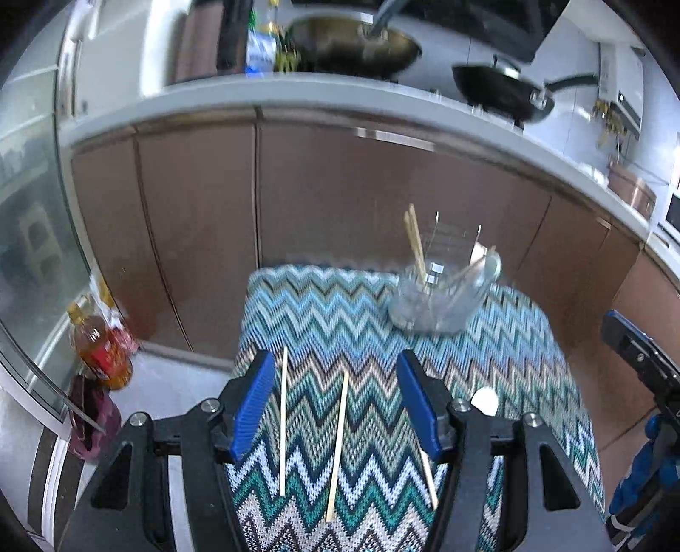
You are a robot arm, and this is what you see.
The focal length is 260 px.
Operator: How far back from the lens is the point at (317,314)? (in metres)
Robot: 0.404m
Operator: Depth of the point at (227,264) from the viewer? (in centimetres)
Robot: 50.6cm
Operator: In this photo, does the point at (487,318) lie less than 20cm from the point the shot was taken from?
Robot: No
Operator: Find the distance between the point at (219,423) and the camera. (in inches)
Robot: 2.7in
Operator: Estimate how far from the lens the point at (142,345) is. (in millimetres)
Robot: 741mm
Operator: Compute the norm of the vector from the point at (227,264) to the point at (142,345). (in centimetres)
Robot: 60.1cm
